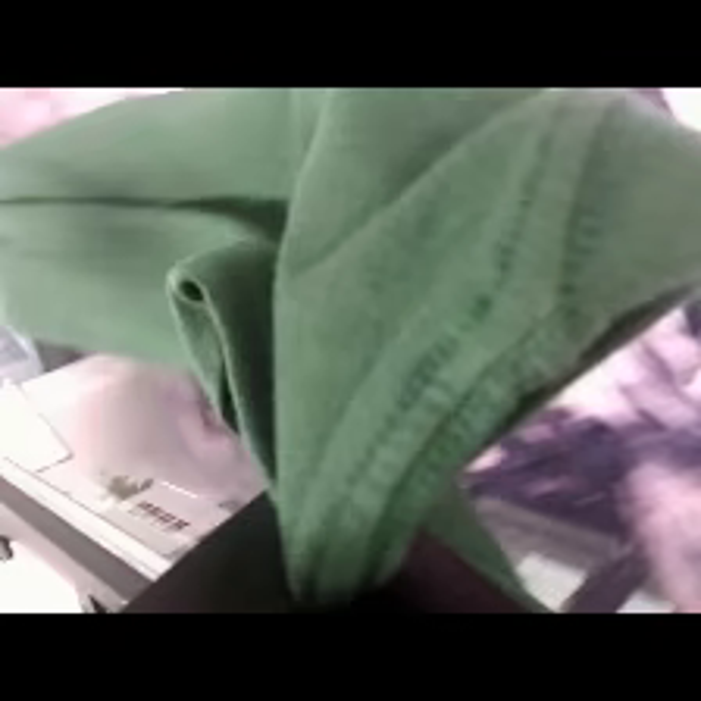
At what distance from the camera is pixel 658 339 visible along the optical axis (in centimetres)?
25.1

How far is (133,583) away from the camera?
772mm

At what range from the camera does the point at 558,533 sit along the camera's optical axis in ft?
1.05

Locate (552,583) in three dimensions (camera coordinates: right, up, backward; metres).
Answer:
(0.114, -0.089, -0.330)

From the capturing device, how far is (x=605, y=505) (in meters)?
0.30

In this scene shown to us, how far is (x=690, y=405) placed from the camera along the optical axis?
0.25m

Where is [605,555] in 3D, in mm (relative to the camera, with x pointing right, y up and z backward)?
(127, -70, -304)

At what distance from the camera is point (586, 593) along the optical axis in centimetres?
31.6

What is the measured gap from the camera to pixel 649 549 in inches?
11.37

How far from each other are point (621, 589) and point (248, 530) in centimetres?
23.6

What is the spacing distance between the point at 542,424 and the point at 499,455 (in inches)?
1.25

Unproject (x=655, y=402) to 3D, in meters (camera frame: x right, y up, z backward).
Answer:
(0.127, -0.005, -0.261)

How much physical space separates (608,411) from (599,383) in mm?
12

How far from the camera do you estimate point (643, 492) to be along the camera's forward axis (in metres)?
0.28

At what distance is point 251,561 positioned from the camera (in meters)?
0.11

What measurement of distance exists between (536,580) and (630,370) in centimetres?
12.1
